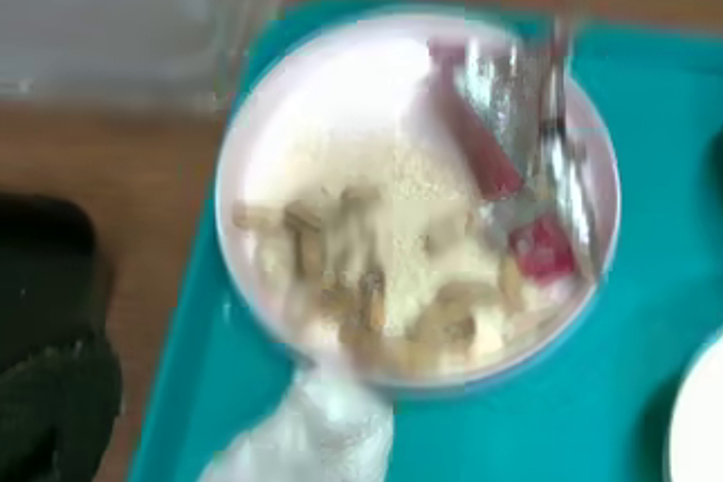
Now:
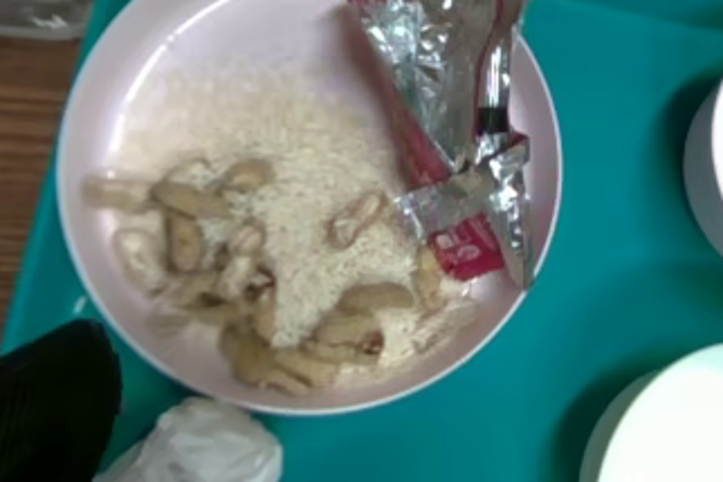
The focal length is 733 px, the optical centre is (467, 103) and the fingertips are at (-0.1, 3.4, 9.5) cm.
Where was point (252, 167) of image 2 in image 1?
[363, 192]
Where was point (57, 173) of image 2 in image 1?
[215, 200]
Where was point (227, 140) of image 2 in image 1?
[342, 174]
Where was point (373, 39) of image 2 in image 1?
[457, 87]
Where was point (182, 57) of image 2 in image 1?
[307, 113]
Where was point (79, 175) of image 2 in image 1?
[231, 202]
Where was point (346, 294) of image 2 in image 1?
[442, 290]
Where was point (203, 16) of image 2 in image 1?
[323, 81]
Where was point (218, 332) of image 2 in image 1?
[338, 327]
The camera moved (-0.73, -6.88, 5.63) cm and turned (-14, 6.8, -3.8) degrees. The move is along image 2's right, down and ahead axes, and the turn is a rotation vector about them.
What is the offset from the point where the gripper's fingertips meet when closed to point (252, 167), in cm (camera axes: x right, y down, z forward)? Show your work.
In image 1: (363, 192)
Lens distortion: small
Without the rotation = (363, 192) rotated by (14, -6.8, 3.8) degrees = (272, 2)
Disparity in y = 2 - 167 = -165 px
Pixels from centre = 2 - 103 = -101 px
Depth = (focal length * move down - pixels from centre * move ahead) / disparity = (733 * (-6.88) - (-101) * 5.63) / (-165) = (-5043.04 - (-568.63)) / (-165) = -4474.41 / (-165) = 27.1 cm
Right of the camera = (x - centre x) * depth / focal length = (252 - 467) * 27.1 / 733 = -7.9 cm
Down from the camera = (y - centre y) * depth / focal length = (167 - 103) * 27.1 / 733 = 2.4 cm
From the fingertips = (right, down, depth) - fingertips = (-7.9, 2.4, 27.1) - (-0.1, 3.4, 9.5) = (-7.8, -1.0, 17.6) cm
Between the fingers? no
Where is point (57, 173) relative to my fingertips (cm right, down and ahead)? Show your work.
In image 1: (215, 200)
Lens distortion: small
Without the rotation = (215, 200) rotated by (14, -6.8, 3.8) degrees = (112, -1)
Disparity in y = -1 - 173 = -174 px
Pixels from centre = -1 - 103 = -104 px
Depth = (focal length * move down - pixels from centre * move ahead) / disparity = (733 * (-6.88) - (-104) * 5.63) / (-174) = (-5043.04 - (-585.52)) / (-174) = -4457.52 / (-174) = 25.6 cm
Right of the camera ≈ -14.5 cm
Down from the camera ≈ 2.5 cm
From the fingertips = (right, down, depth) - fingertips = (-14.5, 2.5, 25.6) - (-0.1, 3.4, 9.5) = (-14.4, -0.9, 16.1) cm
Between the fingers? no
